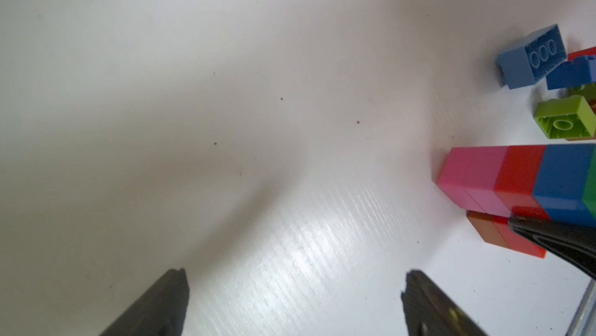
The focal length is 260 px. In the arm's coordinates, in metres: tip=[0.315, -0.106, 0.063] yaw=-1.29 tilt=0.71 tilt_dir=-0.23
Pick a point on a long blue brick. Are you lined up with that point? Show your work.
Long blue brick: pixel (532, 58)
Going straight down, the gripper lands at: (259, 246)
Error right in the image ≈ 0.228 m
Error up in the image ≈ 0.125 m
Image right, in the arm's axes = (cos(yaw), sin(yaw)) = (cos(-1.29), sin(-1.29)) = (0.277, -0.961)
Image up, in the arm's axes = (-sin(yaw), cos(yaw)) = (0.961, 0.277)
Move = error right × image right + error up × image up = 0.228 × (0.277, -0.961) + 0.125 × (0.961, 0.277) = (0.183, -0.184) m
Target = tip + move = (0.315, -0.106) + (0.183, -0.184) = (0.498, -0.290) m
Distance to move = √(0.183² + (-0.184)²) = 0.260 m
Lined up (within 0.02 m)? 0.260 ≥ 0.02, so no
